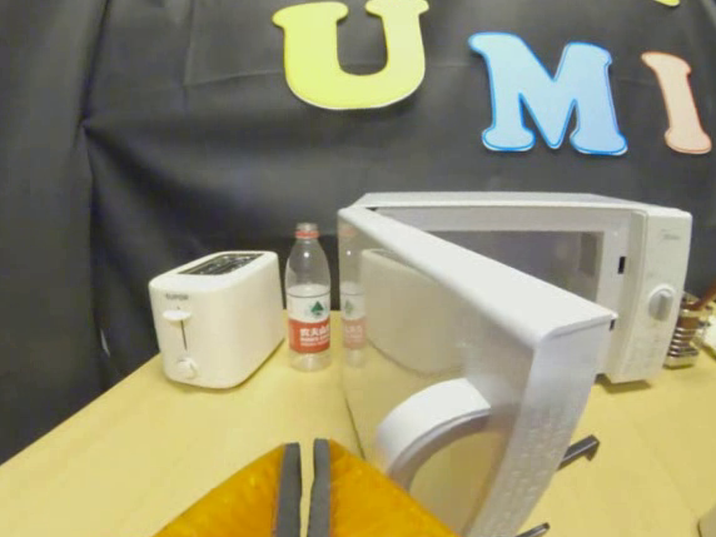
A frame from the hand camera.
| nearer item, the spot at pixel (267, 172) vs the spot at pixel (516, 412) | spot at pixel (516, 412) |
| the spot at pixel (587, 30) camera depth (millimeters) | 688 |
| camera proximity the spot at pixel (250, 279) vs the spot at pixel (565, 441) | spot at pixel (565, 441) |
